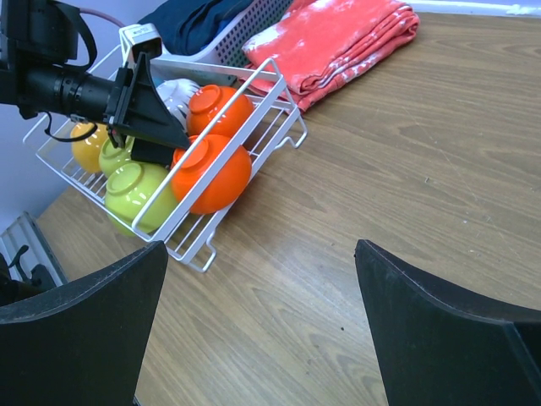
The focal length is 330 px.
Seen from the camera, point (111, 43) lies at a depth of 69 cm.
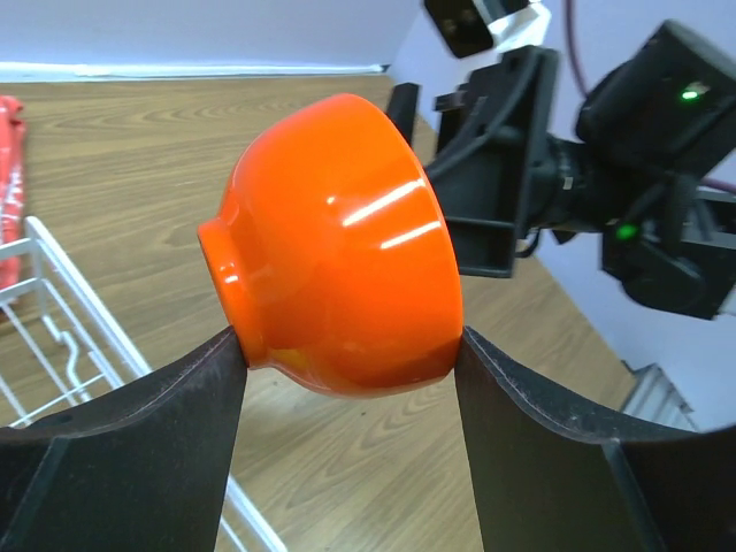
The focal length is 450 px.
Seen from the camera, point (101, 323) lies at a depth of 28 cm.
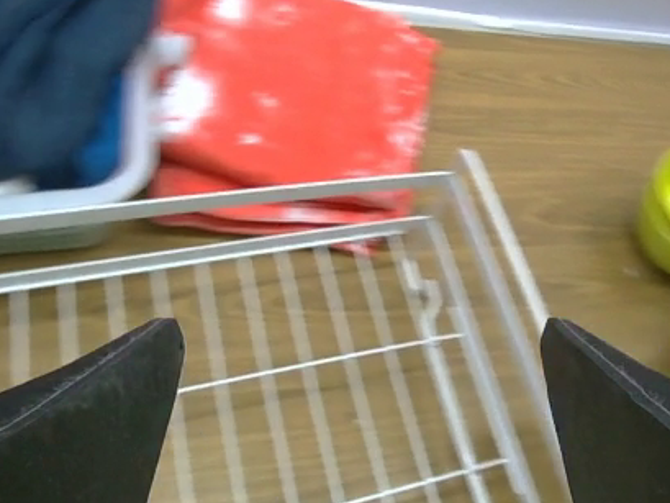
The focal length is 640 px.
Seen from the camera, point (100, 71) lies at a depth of 38 cm.
